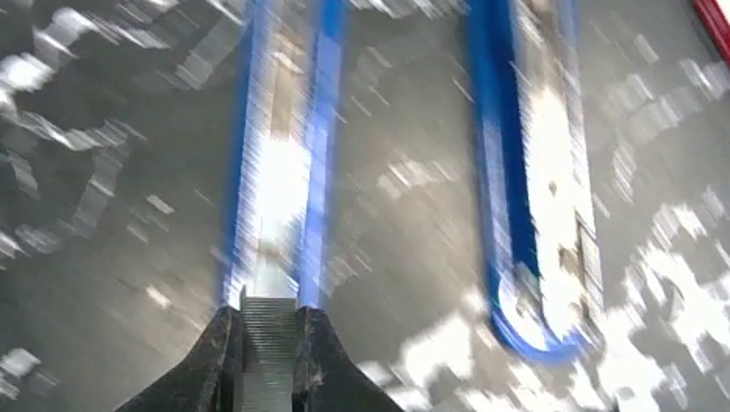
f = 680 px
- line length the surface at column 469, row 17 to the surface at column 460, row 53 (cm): 1.3
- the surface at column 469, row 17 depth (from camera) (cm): 25.3
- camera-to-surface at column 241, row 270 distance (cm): 24.1
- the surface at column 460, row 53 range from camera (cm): 25.3
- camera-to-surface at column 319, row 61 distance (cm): 23.1
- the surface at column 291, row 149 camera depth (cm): 22.2
